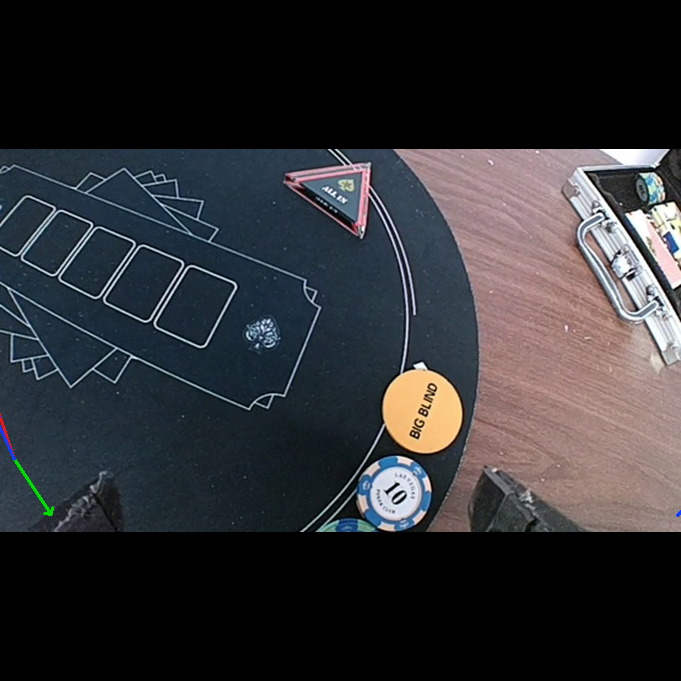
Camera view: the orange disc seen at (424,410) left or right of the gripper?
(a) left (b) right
b
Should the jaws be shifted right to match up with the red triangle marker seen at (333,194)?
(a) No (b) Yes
b
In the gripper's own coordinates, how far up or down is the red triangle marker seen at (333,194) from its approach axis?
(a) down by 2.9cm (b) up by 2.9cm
b
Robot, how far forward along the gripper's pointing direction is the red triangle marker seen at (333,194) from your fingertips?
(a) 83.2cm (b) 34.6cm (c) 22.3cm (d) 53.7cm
c
